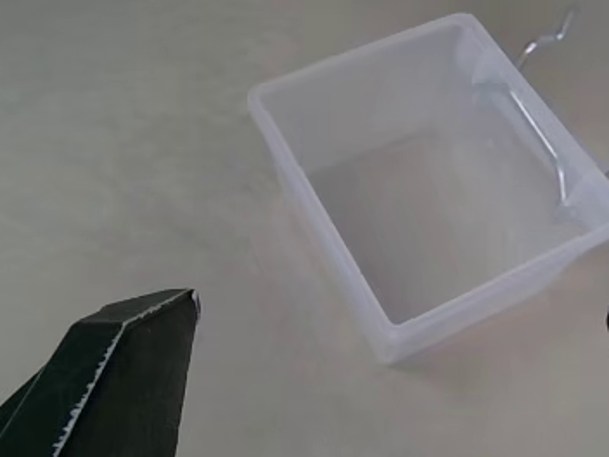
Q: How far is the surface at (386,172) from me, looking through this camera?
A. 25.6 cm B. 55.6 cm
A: A
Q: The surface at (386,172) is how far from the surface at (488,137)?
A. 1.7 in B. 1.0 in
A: A
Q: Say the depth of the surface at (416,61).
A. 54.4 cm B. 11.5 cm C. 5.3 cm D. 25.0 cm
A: D
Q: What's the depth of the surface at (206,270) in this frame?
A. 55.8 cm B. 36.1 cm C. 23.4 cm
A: C
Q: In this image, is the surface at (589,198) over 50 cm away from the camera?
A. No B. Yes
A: A
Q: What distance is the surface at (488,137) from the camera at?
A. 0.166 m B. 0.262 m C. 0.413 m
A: B
